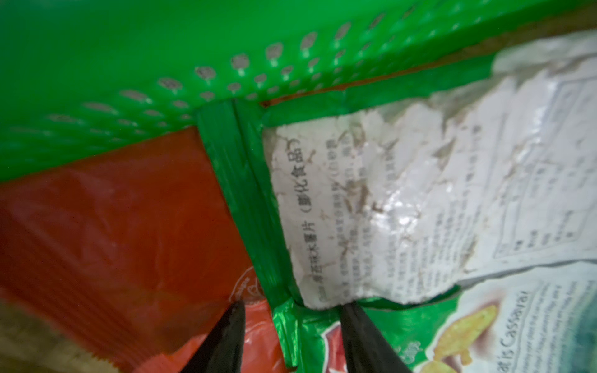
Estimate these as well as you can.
<question>What's the distance to the surface at (450, 240) from the camera position?</question>
<answer>0.073 m.</answer>
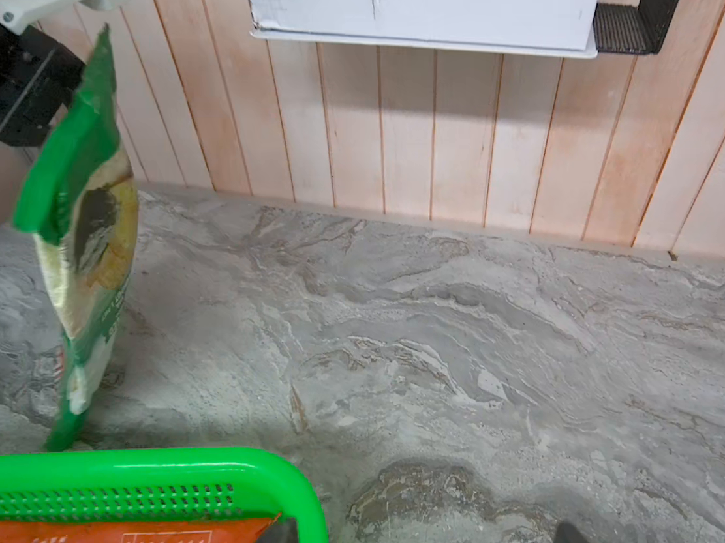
<question>What's the distance to the surface at (106, 251) from the camera position?</question>
<answer>0.361 m.</answer>
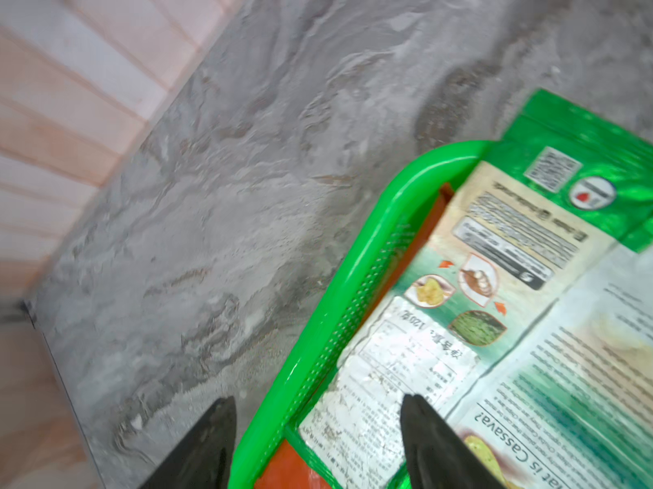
<question>What's the distance to the surface at (326, 368) from the camera position?</question>
<answer>0.223 m.</answer>
